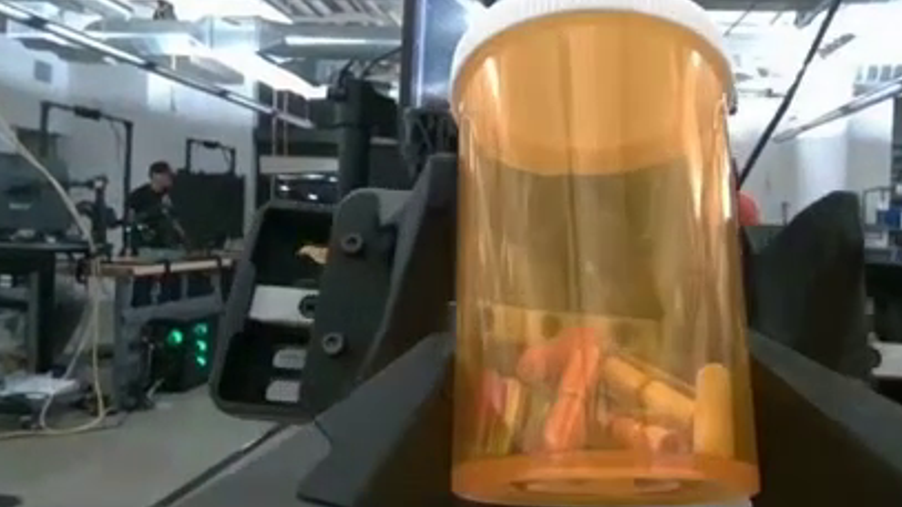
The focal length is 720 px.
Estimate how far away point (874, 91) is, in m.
4.688
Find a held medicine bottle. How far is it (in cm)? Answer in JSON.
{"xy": [592, 246], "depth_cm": 8.9}
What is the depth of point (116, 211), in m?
4.340
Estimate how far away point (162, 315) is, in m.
4.283
